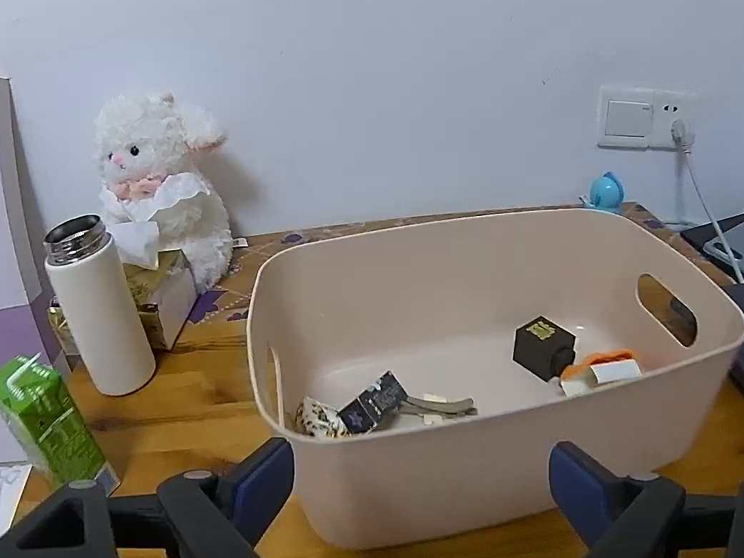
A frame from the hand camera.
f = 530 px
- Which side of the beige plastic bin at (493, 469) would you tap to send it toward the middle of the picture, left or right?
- Right
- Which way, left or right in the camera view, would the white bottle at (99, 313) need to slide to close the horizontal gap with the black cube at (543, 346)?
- Right
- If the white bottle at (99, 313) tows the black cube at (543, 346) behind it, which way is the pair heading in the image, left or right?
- Left
